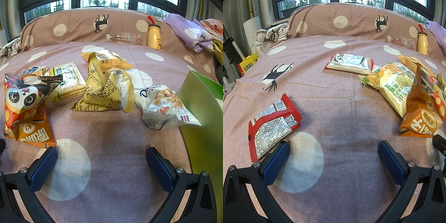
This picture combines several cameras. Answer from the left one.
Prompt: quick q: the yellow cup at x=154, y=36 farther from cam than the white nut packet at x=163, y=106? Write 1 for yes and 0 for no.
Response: 1

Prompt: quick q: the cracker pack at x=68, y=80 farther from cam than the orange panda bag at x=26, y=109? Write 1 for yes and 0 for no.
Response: 1

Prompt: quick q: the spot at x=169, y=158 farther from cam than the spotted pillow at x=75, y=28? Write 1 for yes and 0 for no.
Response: 0

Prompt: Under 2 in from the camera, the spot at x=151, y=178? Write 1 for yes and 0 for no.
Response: 0

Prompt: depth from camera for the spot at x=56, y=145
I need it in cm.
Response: 10.1 cm

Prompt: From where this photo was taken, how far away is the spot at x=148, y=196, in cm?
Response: 7.3 cm

